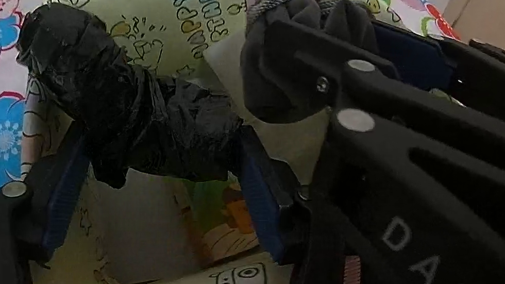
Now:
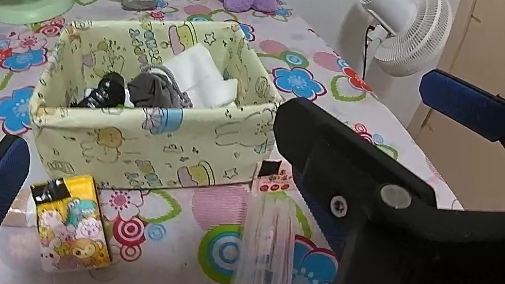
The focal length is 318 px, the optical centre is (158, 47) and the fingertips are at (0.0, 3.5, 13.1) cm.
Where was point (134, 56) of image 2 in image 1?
[182, 36]
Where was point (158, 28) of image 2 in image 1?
out of view
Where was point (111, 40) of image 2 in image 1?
[137, 18]
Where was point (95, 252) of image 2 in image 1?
out of view
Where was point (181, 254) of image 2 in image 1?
out of view
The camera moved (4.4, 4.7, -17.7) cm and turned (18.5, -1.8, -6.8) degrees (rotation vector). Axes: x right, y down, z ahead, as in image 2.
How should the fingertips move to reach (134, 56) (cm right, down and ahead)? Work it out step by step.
Same point in image 1: (182, 36)
Lens distortion: small
Corrected for the turn = (182, 36) rotated by (-18.5, 1.8, 6.8) degrees = (188, 145)
Shift in y = 145 − 56 = 89 px
Pixels from centre = 145 − 47 = 98 px
Depth = (focal length × move down − pixels from centre × move ahead) ÷ shift = (318 × 4.7 − 98 × (-17.7)) ÷ 89 = (1494.6 − (-1734.6)) ÷ 89 = 3229.2 ÷ 89 = 36.3 cm
Right of the camera = (x − centre x) × depth ÷ focal length = (134 − 158) × 36.3 ÷ 318 = -2.7 cm
Down from the camera = (y − centre y) × depth ÷ focal length = (56 − 47) × 36.3 ÷ 318 = 1.0 cm
Offset = (right, down, depth) − fingertips = (-2.7, 1.0, 36.3) − (0.0, 3.5, 13.1) = (-2.7, -2.5, 23.2) cm
Between the fingers? no
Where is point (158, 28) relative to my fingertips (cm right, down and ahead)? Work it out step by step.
Same point in image 1: out of view, so can't triangulate
Depth by eye ≈ 35.3 cm
Right of the camera = (x − centre x) × depth ÷ focal length = (158 − 158) × 35.3 ÷ 318 = 0.0 cm
Down from the camera = (y − centre y) × depth ÷ focal length = (28 − 47) × 35.3 ÷ 318 = -2.1 cm
Offset = (right, down, depth) − fingertips = (0.0, -2.1, 35.3) − (0.0, 3.5, 13.1) = (0.0, -5.6, 22.2) cm
Between the fingers? no
